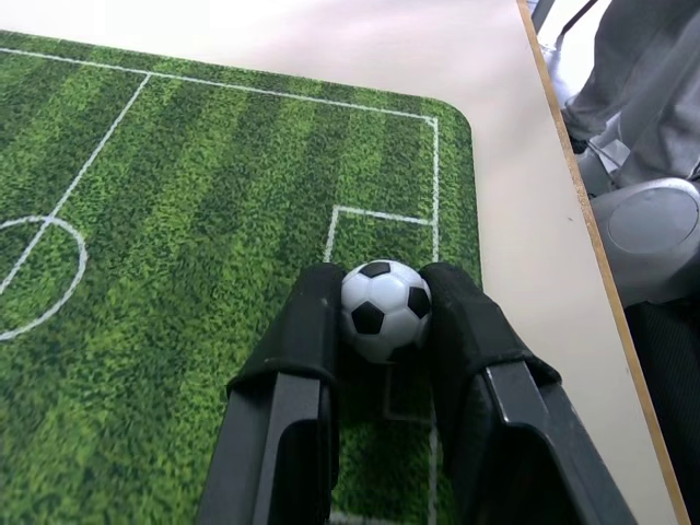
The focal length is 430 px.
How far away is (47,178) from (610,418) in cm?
16.5

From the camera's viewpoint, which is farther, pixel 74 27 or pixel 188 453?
pixel 74 27

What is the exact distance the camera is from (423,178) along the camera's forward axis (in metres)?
0.140

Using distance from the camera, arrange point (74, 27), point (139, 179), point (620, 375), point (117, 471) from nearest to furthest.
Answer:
point (117, 471), point (620, 375), point (139, 179), point (74, 27)

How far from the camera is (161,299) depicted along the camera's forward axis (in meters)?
0.106

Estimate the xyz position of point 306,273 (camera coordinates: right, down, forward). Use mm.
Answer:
(-9, 2, 90)

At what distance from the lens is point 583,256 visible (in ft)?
0.422

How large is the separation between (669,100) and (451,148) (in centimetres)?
98.9

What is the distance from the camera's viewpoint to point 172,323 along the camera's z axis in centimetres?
10.2

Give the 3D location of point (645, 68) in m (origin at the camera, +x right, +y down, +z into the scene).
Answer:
(0.640, -0.425, 0.921)

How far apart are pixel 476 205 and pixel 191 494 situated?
108 mm

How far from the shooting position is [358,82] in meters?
0.170

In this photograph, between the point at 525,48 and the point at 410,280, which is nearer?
the point at 410,280

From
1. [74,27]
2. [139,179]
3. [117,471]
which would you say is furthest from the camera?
[74,27]

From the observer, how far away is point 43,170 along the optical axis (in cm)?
12.8

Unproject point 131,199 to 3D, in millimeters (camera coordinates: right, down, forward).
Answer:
(-63, -19, 124)

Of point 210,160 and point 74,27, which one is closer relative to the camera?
point 210,160

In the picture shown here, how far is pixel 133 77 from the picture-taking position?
0.158 m

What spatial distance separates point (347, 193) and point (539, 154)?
7.4 centimetres

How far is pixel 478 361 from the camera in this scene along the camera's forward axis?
0.209ft

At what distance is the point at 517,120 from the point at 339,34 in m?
0.088

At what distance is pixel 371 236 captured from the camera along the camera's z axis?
0.405 feet

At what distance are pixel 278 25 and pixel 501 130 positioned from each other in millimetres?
110
